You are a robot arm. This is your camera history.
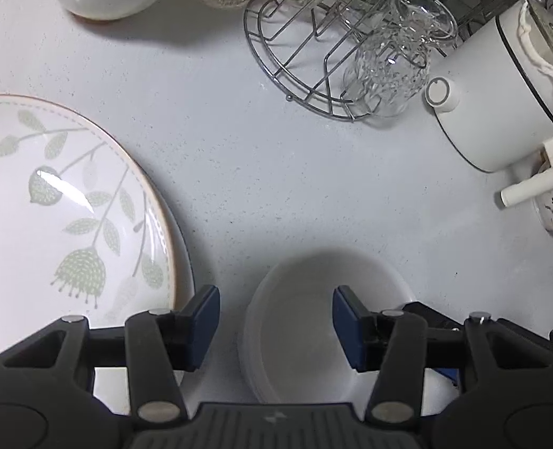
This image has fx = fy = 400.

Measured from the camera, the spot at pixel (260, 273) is twenty-seven centimetres away.
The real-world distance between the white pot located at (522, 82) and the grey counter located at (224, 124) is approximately thirty centimetres.
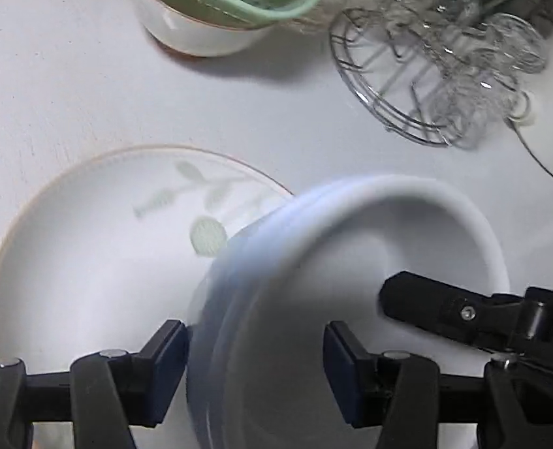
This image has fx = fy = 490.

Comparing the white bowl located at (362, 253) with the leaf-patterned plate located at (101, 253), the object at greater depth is the leaf-patterned plate.
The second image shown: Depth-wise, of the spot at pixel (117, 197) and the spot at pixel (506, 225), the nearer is the spot at pixel (117, 197).
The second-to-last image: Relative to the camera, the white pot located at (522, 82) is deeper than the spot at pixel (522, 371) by twenty-seven centimetres.
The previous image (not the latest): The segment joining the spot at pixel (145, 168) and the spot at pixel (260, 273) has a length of ten centimetres.
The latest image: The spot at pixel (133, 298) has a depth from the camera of twenty-four centimetres.
